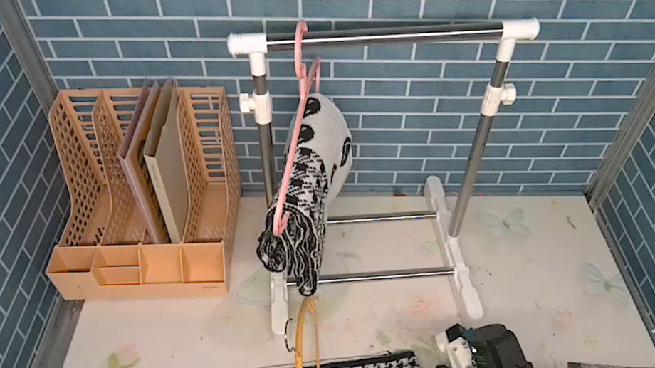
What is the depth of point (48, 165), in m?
1.060
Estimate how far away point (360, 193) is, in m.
1.269
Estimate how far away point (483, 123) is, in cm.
86.9
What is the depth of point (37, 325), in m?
1.026
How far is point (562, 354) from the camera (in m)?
0.987
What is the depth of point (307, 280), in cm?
91.2
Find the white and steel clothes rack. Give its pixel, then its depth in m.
(258, 108), 0.798 m
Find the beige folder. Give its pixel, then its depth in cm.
(167, 169), 89.2 cm
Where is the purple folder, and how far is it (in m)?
(144, 102), 0.959 m
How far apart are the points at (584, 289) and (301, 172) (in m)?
0.660
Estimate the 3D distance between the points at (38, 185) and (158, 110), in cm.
30.1
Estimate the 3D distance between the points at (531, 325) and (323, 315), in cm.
40.9
